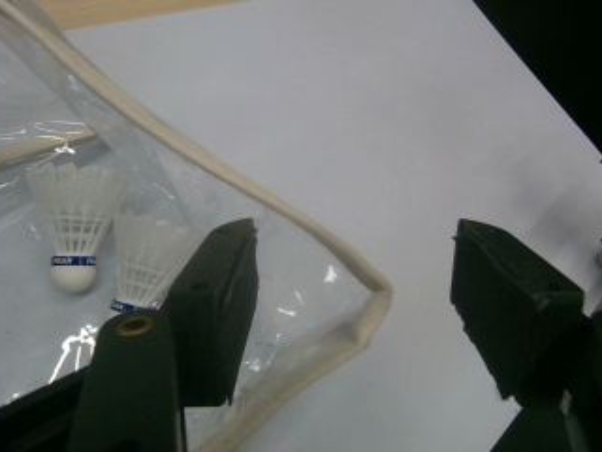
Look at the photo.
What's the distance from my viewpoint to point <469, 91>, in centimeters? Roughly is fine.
53
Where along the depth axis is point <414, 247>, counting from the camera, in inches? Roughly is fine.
16
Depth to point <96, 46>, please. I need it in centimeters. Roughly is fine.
36
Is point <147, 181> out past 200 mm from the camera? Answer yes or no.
Yes
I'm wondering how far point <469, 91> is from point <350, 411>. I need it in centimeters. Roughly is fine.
43
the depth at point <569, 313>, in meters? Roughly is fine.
0.07
